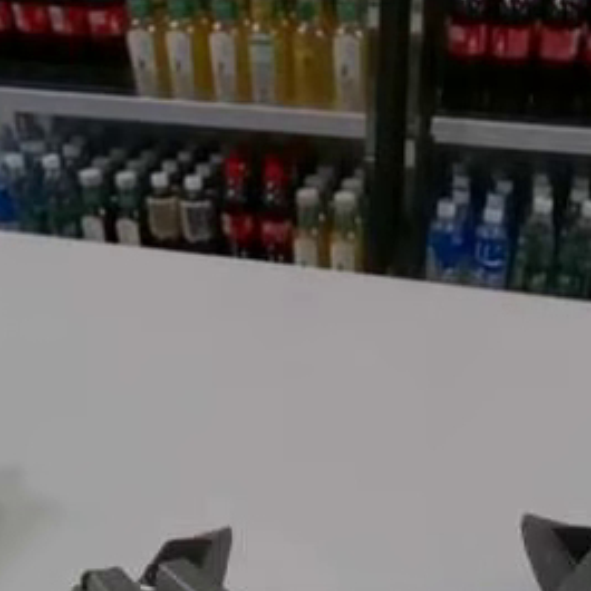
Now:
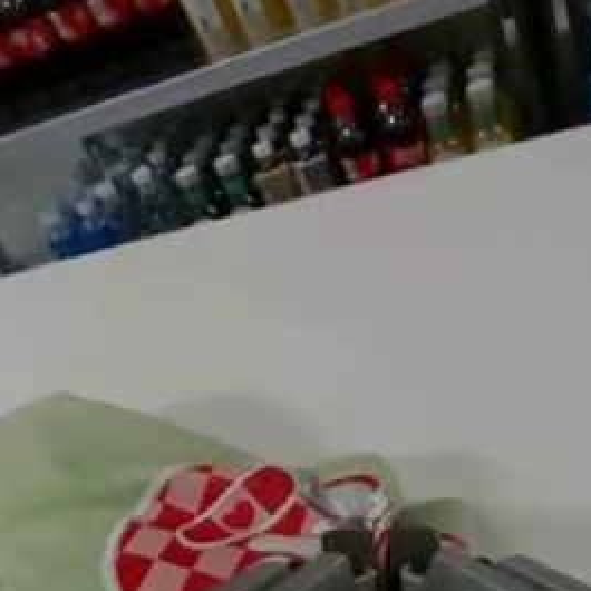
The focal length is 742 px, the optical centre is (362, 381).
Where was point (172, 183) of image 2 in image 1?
[75, 178]
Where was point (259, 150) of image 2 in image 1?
[157, 179]
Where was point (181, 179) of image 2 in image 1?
[84, 178]
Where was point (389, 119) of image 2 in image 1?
[268, 195]
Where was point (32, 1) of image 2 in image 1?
out of view
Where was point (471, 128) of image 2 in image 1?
[331, 227]
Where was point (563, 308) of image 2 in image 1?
[183, 368]
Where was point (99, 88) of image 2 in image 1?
[37, 77]
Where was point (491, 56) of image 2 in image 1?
[363, 176]
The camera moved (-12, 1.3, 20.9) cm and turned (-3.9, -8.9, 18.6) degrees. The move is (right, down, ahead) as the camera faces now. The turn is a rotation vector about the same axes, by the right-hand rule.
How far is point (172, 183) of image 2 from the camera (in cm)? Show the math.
In image 1: (75, 178)
Lens distortion: small
Corrected for the turn = (75, 178) rotated by (3.9, 8.9, -18.6) degrees = (141, 217)
Shift in y = 217 − 183 = 34 px
Pixels from centre = 217 − 381 = -164 px
Depth = (focal length × move down − pixels from centre × move ahead) / shift = (742 × 1.3 − (-164) × 20.9) / 34 = (964.6 − (-3427.6)) / 34 = 4392.2 / 34 = 129.2 cm
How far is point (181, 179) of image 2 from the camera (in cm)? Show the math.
In image 1: (84, 178)
Lens distortion: small
Corrected for the turn = (84, 178) rotated by (3.9, 8.9, -18.6) degrees = (148, 214)
Shift in y = 214 − 179 = 35 px
Pixels from centre = 214 − 381 = -167 px
Depth = (focal length × move down − pixels from centre × move ahead) / shift = (742 × 1.3 − (-167) × 20.9) / 35 = (964.6 − (-3490.3)) / 35 = 4454.9 / 35 = 127.3 cm
